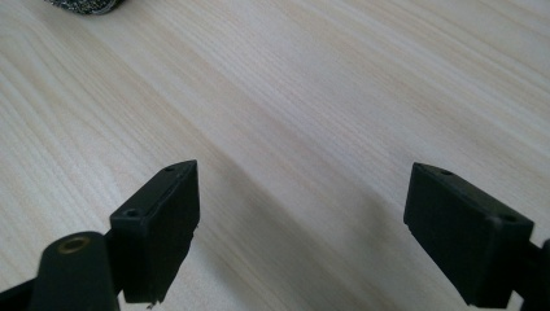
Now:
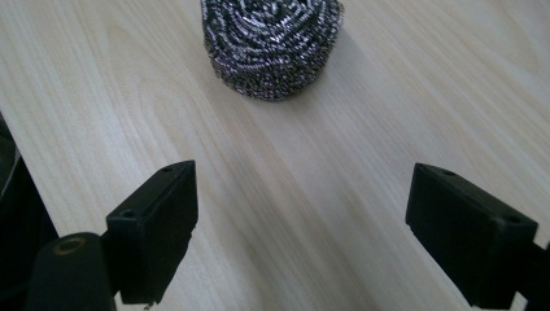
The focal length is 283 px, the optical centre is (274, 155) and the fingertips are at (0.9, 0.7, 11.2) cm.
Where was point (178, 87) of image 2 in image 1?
[17, 24]
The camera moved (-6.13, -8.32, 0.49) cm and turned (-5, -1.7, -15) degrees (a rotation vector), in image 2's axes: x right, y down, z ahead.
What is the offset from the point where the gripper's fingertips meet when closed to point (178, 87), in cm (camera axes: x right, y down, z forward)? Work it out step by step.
In image 1: (17, 24)
Lens distortion: small
With the camera's turn undone = (17, 24) rotated by (5, 1.7, 15) degrees = (65, -68)
Parallax in y = -68 - 87 = -155 px
Pixels from centre = -68 - 155 = -223 px
Depth = (focal length * move down - pixels from centre * move ahead) / parallax = (283 * (-8.32) - (-223) * 0.49) / (-155) = (-2354.56 - (-109.27)) / (-155) = -2245.29 / (-155) = 14.5 cm
Right of the camera = (x - centre x) * depth / focal length = (178 - 274) * 14.5 / 283 = -4.9 cm
Down from the camera = (y - centre y) * depth / focal length = (87 - 155) * 14.5 / 283 = -3.5 cm
From the fingertips = (right, down, depth) - fingertips = (-4.9, -3.5, 14.5) - (0.9, 0.7, 11.2) = (-5.8, -4.2, 3.3) cm
If I closed now, would that point be between the fingertips? no
